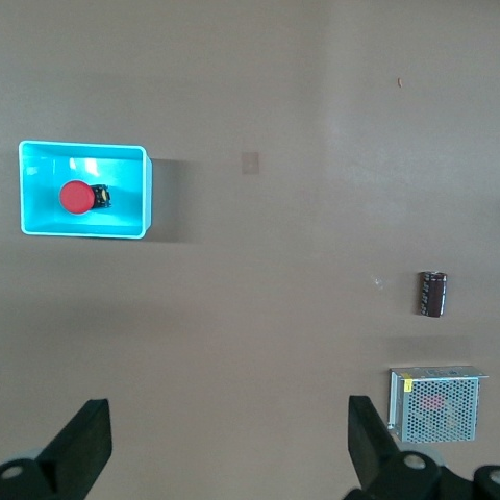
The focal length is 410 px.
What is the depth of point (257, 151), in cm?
54.2
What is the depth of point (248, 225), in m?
0.554
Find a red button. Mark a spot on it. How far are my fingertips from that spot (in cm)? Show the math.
Where the fingertips would meet: pixel (232, 407), depth ≈ 16.4 cm
Red button: pixel (77, 195), depth ≈ 45.8 cm
Forward = object depth − fingertip depth = 45.8 − 16.4 = 29.4 cm
Right of the fingertips ≈ -19.5 cm
Down from the fingertips ≈ -13.0 cm
Distance = √(forward² + right² + down²) = √(29.4² + (-19.5)² + (-13.0)²) = 37.6 cm
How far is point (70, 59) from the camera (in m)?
0.512
